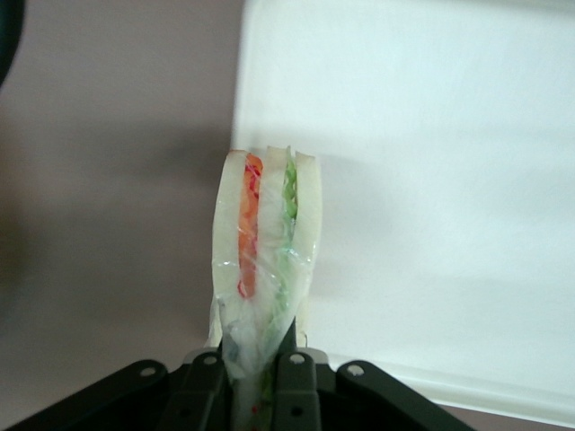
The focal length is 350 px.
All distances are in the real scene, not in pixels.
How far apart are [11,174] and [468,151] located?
313 millimetres

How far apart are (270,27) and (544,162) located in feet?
0.62

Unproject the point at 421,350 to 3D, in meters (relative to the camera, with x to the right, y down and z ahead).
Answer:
(0.100, 0.099, 0.263)

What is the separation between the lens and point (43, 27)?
21.7 centimetres

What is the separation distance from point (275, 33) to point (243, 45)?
0.070 feet

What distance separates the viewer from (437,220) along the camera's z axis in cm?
23.3

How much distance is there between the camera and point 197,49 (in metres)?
0.21

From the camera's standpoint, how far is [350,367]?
10.9cm

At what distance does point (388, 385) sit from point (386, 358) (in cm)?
18.2

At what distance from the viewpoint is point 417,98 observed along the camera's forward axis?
0.696 feet

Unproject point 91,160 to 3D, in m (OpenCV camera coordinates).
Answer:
(-0.138, -0.042, 0.240)

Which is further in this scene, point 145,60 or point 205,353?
point 145,60

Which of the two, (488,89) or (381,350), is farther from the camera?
(381,350)

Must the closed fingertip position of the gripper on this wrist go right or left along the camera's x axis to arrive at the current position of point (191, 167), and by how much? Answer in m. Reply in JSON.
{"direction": "left", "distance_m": 0.054}

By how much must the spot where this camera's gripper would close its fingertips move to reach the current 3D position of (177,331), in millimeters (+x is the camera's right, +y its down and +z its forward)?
(-77, 36, 112)

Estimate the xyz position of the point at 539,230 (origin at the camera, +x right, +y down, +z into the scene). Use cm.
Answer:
(16.5, 0.7, 22.9)

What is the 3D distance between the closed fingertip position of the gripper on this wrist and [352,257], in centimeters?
10.2

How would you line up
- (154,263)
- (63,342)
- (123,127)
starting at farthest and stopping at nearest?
(63,342), (154,263), (123,127)

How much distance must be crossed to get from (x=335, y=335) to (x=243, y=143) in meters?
0.16

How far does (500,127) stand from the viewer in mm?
213

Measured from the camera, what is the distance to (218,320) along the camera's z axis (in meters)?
0.14

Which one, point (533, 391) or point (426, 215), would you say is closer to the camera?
point (426, 215)

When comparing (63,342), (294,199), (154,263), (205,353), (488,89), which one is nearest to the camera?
(205,353)

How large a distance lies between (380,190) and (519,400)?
0.20 metres

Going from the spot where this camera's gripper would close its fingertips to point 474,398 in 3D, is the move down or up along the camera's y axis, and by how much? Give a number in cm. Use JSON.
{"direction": "down", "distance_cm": 8.7}

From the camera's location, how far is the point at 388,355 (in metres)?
0.27

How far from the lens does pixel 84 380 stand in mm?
298
